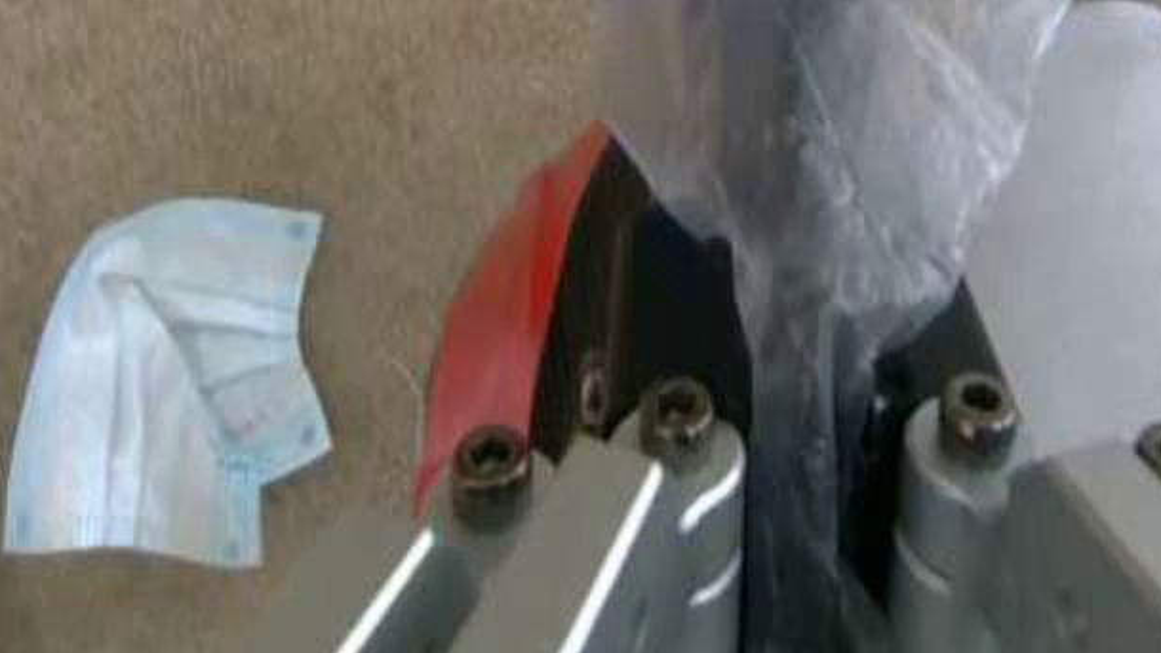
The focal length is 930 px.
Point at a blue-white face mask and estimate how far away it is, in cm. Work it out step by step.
Pixel: (170, 402)
Opposite edges: (33, 370), (312, 389)
Size in the image = √((312 - 33)² + (389 - 370)²) = 280 px
Physical size ≈ 10.3 cm
Distance = focal length · physical size / size in the image = 930 · 10.3 / 280 = 34.2 cm
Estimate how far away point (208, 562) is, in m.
0.353
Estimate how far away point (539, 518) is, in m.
0.078
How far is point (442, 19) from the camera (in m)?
0.447
